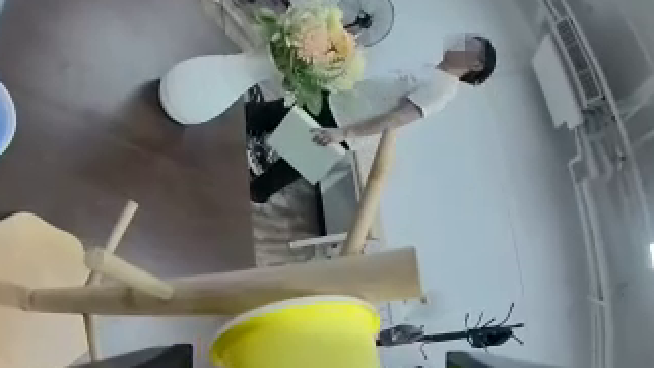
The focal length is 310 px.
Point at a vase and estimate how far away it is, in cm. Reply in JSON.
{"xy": [200, 88], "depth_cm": 41.9}
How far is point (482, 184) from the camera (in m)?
2.99
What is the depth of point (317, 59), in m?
0.37
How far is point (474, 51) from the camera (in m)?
1.31
